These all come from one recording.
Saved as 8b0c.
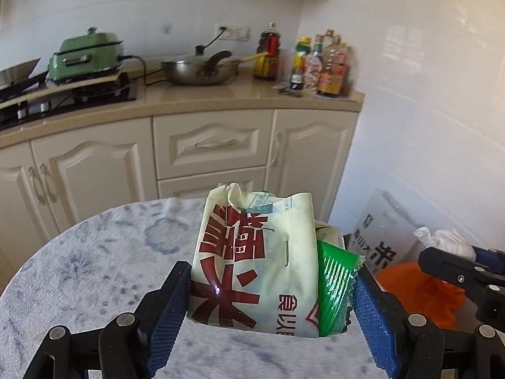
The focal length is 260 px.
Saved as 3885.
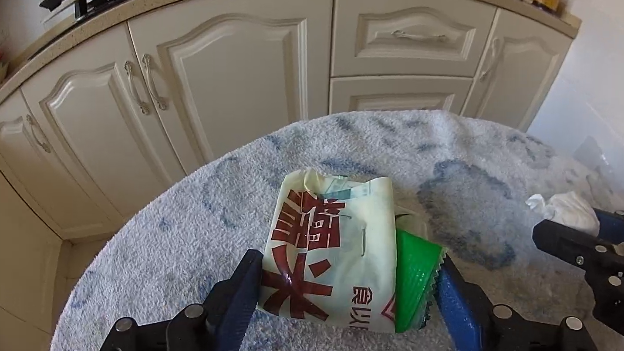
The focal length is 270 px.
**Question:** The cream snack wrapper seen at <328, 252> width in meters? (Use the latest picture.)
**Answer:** 0.052

